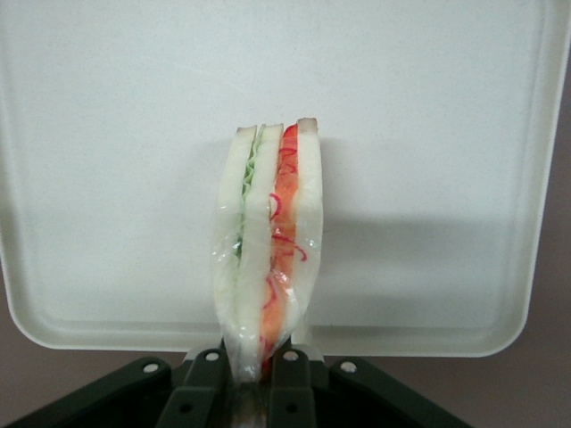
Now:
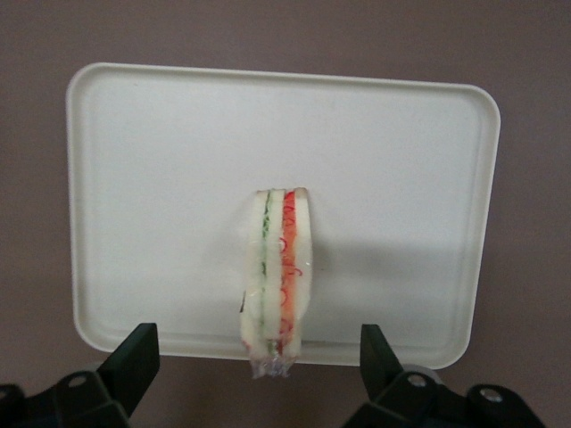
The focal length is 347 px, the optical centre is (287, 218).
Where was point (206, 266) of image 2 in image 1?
[171, 234]
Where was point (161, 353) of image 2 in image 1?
[124, 348]
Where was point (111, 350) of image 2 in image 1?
[60, 347]
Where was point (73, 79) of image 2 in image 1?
out of view
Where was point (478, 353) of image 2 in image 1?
[536, 335]
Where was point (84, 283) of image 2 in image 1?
[17, 263]
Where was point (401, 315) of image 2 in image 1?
[431, 289]
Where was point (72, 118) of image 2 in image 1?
out of view
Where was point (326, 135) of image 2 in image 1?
[322, 46]
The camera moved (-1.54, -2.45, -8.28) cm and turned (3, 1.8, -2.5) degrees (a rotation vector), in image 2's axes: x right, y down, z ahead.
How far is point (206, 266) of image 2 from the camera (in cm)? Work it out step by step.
In image 1: (171, 234)
Lens distortion: small
Without the rotation = (171, 234) rotated by (-3, -1.8, 2.5) degrees = (157, 247)
Disparity in x = 157 - 206 = -49 px
Pixels from centre = 157 - 287 = -130 px
Depth = (focal length × move right - pixels from centre × move ahead) / disparity = (347 × (-1.54) - (-130) × (-8.28)) / (-49) = (-534.38 - 1076.4) / (-49) = -1610.78 / (-49) = 32.9 cm
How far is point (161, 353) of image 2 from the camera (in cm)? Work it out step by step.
In image 1: (124, 348)
Lens distortion: small
Without the rotation = (124, 348) rotated by (-3, -1.8, 2.5) degrees = (101, 364)
Disparity in x = 101 - 161 = -60 px
Pixels from centre = 101 - 287 = -186 px
Depth = (focal length × move right - pixels from centre × move ahead) / disparity = (347 × (-1.54) - (-186) × (-8.28)) / (-60) = (-534.38 - 1540.08) / (-60) = -2074.46 / (-60) = 34.6 cm
